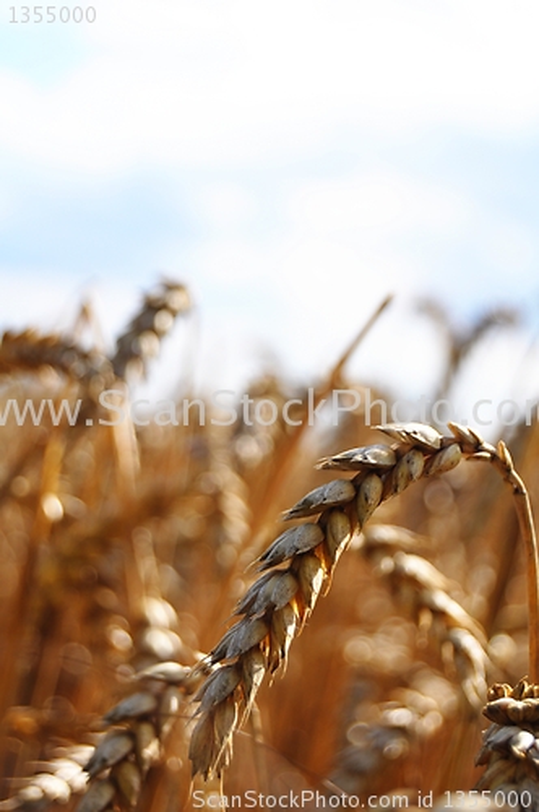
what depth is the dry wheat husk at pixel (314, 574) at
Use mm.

I'd say 255 millimeters.

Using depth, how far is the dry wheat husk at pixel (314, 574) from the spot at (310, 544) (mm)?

6 millimeters or so.

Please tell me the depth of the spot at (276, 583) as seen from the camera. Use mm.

254 millimeters from the camera.

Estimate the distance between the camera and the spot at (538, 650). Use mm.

It's about 281 millimeters away.

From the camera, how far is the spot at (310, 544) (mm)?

254 millimeters, roughly.

